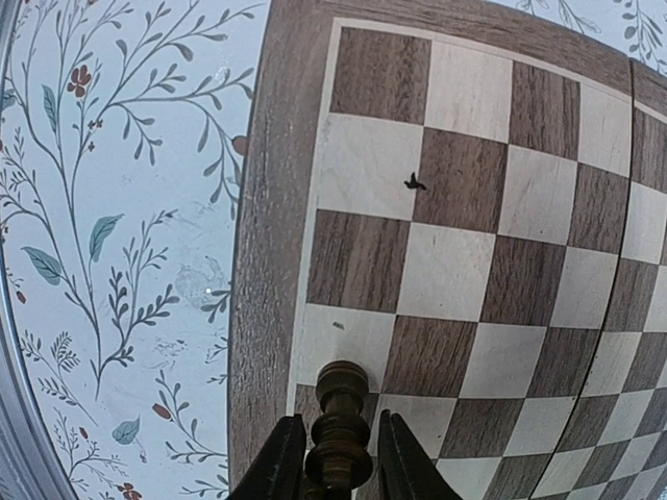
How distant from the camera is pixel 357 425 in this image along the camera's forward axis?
0.084 meters

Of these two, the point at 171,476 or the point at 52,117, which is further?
the point at 171,476

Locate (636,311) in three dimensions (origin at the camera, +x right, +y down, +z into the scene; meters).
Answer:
(0.129, 0.028, 0.112)

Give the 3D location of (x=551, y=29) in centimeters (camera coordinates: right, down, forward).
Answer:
(8.0, -8.1, 9.7)

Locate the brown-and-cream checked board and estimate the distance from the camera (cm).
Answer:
(469, 240), 11.0 cm

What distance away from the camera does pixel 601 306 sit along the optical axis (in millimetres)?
112

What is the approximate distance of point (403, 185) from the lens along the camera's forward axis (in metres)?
0.108

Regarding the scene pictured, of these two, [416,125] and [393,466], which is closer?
[393,466]

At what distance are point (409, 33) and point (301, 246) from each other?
7.9 centimetres

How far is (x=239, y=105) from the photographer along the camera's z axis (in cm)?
12.9

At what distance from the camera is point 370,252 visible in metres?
0.111

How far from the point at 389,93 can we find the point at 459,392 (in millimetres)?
106

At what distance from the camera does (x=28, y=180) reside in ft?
0.439

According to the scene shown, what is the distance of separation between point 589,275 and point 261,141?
127 millimetres

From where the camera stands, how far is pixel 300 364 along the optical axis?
0.118m

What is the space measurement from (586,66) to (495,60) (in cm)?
4.1

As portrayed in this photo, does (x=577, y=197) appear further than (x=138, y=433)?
No

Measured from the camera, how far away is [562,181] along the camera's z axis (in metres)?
0.106
